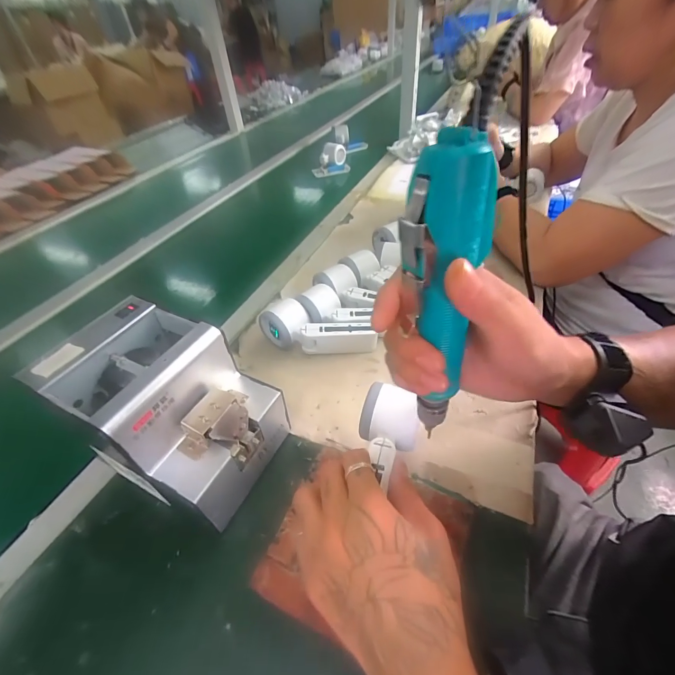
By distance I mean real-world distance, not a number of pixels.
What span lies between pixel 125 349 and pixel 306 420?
20.5 centimetres

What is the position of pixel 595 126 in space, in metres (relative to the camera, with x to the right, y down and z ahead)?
(0.493, -0.404, 0.667)

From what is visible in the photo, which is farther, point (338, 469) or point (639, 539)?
point (639, 539)

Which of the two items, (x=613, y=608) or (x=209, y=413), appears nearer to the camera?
(x=209, y=413)

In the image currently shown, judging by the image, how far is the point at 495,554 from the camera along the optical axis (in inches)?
16.53

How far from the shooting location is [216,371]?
35.1 centimetres

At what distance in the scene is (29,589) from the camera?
29.6cm

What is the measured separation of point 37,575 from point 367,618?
0.300 meters

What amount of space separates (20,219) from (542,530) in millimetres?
1243

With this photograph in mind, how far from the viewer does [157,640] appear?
0.918 feet

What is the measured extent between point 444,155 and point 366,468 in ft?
0.658

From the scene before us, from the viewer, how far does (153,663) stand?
0.889 ft

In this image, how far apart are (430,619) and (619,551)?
0.338 meters

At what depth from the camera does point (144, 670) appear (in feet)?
0.883

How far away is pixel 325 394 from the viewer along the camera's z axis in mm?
440

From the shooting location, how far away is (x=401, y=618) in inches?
7.62

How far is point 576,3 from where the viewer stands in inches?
42.98

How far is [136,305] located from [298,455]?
0.746 feet

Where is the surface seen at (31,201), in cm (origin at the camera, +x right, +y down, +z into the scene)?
(-79.0, -35.1, 90.2)

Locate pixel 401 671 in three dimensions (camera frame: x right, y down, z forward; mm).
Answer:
(34, 179, 187)

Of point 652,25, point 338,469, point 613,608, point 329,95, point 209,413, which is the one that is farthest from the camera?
point 329,95

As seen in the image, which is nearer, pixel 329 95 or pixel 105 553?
pixel 105 553

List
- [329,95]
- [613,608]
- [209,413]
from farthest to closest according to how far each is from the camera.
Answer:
[329,95] > [613,608] > [209,413]
